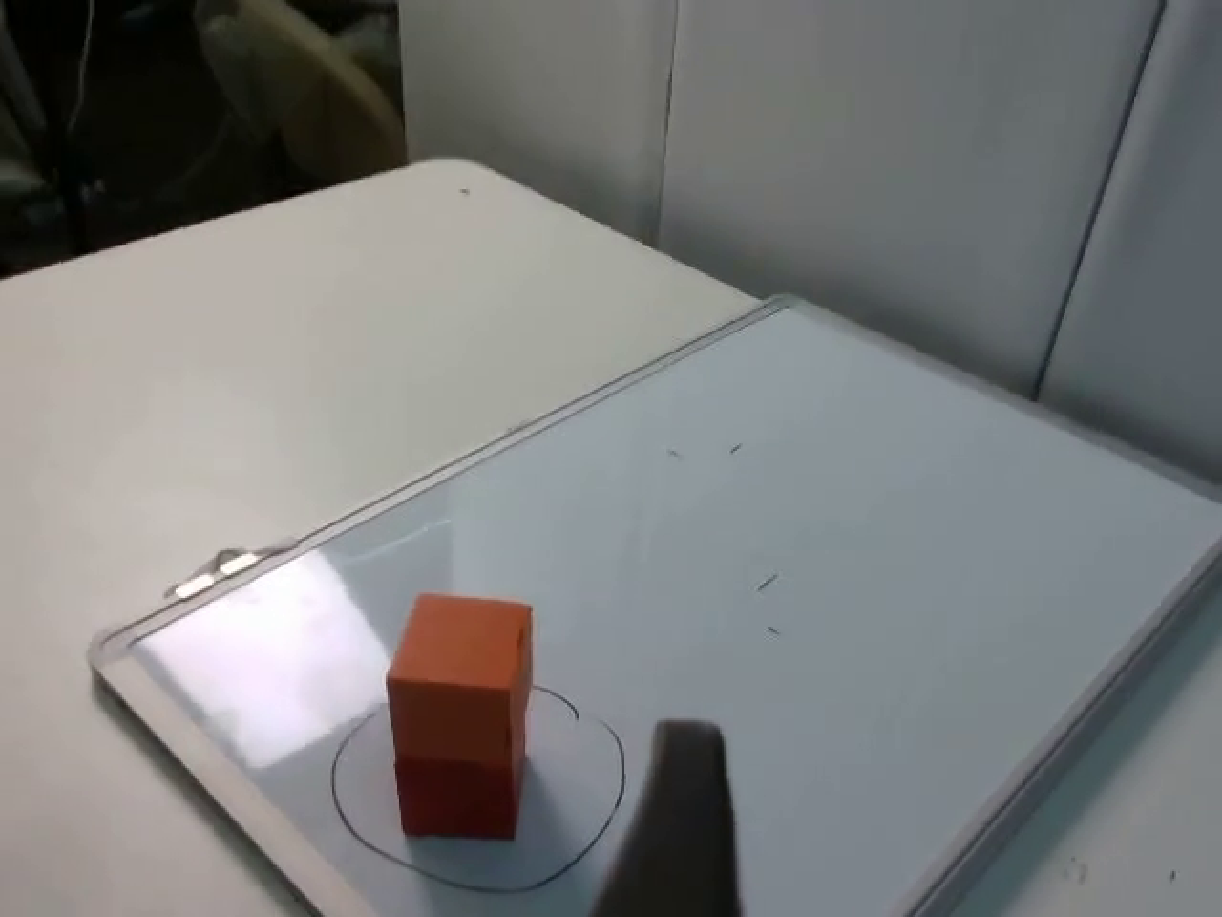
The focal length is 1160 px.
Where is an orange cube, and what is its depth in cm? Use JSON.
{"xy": [461, 660], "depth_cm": 46.6}
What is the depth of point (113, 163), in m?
2.993
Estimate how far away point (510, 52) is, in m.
1.149
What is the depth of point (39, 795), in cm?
53.4
